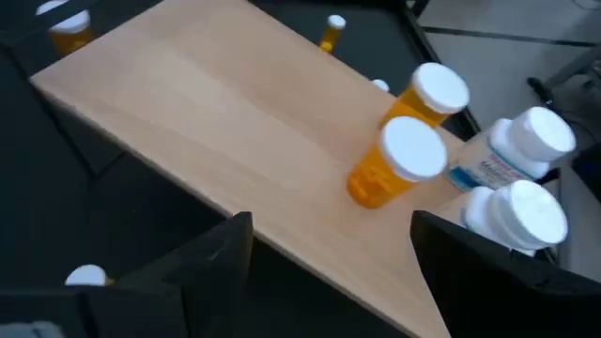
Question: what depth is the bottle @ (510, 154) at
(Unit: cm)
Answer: Roughly 22.7 cm from the viewpoint.

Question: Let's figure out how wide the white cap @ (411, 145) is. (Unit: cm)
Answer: Just about 4.5 cm.

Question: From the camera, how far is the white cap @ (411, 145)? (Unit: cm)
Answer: The depth is 19.2 cm.

